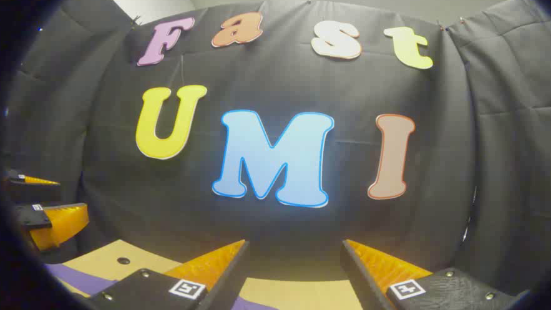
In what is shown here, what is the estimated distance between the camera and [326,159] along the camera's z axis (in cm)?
59.5

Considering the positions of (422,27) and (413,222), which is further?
(422,27)

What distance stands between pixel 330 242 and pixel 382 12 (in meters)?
1.271

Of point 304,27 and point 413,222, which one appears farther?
point 304,27

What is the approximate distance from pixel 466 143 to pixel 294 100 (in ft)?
2.411

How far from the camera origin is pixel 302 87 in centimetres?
64.4

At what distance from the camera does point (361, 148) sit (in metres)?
0.593

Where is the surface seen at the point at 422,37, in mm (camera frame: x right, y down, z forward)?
(710, -677, 635)

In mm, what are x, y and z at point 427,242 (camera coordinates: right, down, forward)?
(574, 402, 545)

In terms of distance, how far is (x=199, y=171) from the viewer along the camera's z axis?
24.44 inches

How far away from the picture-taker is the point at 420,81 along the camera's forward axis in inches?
23.72

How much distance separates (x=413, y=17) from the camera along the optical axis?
67.1 cm

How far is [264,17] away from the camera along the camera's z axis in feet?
2.456

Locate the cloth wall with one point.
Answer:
(525, 171)

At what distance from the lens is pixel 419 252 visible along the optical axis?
547 mm

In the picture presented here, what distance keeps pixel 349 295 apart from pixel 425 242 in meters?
0.376

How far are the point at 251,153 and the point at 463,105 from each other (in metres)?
0.905

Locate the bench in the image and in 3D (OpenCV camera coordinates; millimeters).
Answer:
[306, 299], at (77, 514, 470)
